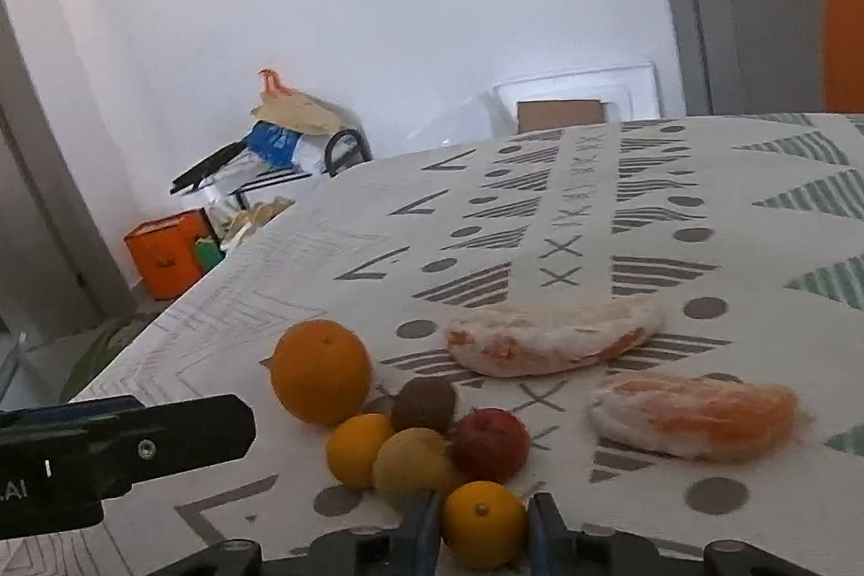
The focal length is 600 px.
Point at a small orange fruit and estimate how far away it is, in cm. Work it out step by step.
Position in the image: (484, 524)
Edge pixels: (484, 481), (484, 571)
Size in the image = 571 - 481 = 90 px
True size ~ 2.0 cm
Depth = focal length * true size / size in the image = 600 * 2.0 / 90 = 13.3 cm
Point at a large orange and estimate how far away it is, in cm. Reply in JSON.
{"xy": [321, 371], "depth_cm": 21.6}
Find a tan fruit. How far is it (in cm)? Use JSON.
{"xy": [413, 462], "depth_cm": 17.5}
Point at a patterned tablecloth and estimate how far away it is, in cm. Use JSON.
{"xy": [633, 193], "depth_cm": 32.2}
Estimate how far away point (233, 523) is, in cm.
20.0
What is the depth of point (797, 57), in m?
1.261
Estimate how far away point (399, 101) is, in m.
1.696
